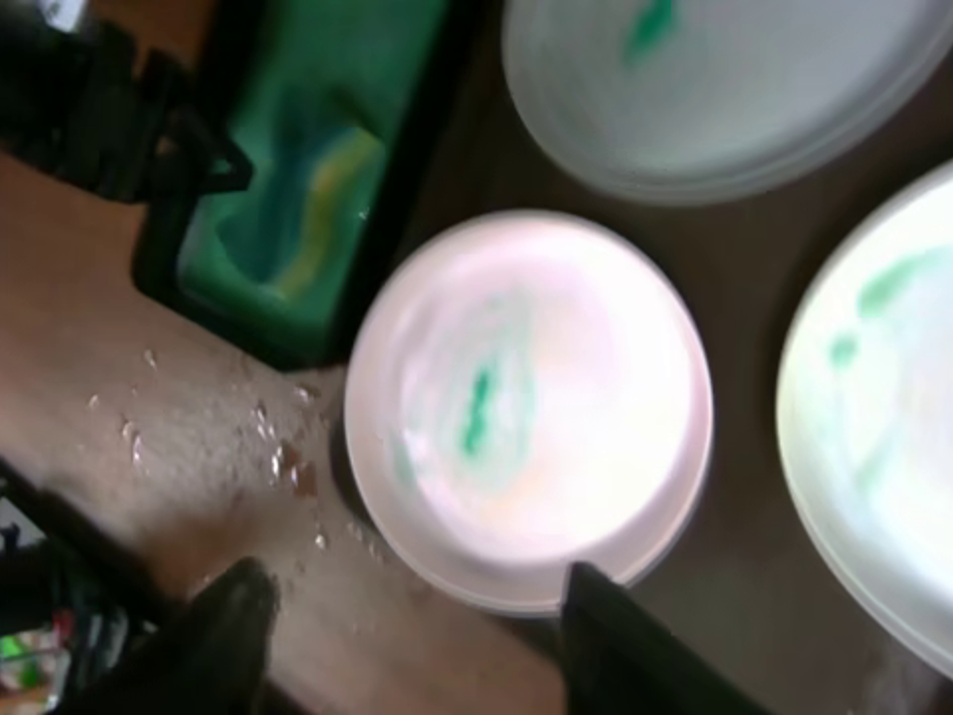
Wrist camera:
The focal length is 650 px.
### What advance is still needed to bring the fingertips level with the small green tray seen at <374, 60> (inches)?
14.3 inches.

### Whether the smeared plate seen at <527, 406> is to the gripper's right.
Yep.

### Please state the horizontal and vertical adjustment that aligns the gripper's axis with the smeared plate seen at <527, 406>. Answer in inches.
2.2 inches right, 3.4 inches down.

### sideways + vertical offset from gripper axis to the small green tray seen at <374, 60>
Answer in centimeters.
2.5 centimeters left, 7.2 centimeters up.

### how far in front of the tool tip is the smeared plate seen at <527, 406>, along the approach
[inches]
8.3 inches.

